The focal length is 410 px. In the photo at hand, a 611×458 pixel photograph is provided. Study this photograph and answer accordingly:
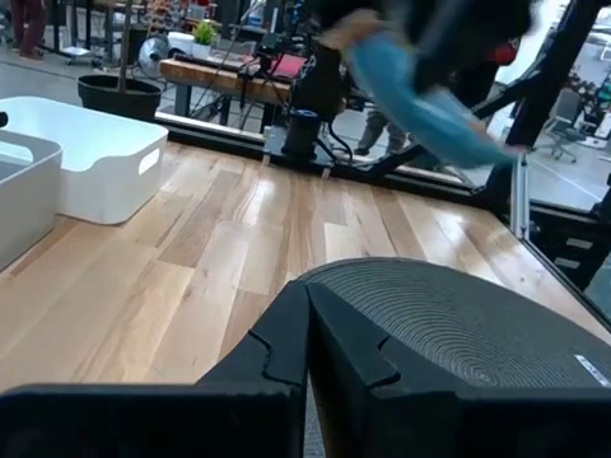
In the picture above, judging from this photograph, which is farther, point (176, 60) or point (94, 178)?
point (176, 60)

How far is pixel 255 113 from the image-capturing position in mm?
2035

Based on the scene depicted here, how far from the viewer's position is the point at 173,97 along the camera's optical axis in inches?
85.00

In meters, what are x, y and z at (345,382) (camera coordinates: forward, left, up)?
(0.069, -0.007, -0.025)

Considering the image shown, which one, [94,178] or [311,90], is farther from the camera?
[311,90]

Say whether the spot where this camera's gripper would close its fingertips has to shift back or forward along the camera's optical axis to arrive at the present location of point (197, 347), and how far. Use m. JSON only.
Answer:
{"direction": "forward", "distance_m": 0.194}

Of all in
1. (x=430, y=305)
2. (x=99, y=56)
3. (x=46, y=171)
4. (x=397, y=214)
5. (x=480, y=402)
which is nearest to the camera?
(x=480, y=402)

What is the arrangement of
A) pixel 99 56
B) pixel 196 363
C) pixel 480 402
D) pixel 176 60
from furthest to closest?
1. pixel 99 56
2. pixel 176 60
3. pixel 196 363
4. pixel 480 402

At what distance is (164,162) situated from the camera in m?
0.623

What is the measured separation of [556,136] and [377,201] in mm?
3499

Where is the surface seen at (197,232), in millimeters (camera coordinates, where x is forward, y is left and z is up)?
(458, 122, -4)

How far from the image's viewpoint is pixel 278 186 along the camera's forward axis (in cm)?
64.8

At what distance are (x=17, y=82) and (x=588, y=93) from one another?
15.102 ft

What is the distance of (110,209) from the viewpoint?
1.350 ft

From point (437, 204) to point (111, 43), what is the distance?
4.209m

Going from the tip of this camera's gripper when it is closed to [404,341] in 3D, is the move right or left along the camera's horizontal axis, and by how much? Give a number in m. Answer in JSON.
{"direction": "right", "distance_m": 0.085}

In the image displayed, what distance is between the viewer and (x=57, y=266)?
0.344 m

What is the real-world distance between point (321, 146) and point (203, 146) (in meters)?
0.217

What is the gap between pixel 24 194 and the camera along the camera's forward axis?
1.065 ft

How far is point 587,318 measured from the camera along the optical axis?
19.20 inches

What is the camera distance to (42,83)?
327.2 cm

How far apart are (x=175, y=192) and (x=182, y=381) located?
1.042 ft

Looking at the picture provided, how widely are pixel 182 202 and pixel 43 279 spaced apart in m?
0.213

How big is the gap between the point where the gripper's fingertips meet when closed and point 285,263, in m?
0.333

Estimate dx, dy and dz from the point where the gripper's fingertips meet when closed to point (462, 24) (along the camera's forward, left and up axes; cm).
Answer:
(10.6, -7.8, 12.4)

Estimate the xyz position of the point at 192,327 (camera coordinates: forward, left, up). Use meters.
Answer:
(0.320, 0.090, -0.078)

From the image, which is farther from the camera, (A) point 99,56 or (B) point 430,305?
(A) point 99,56
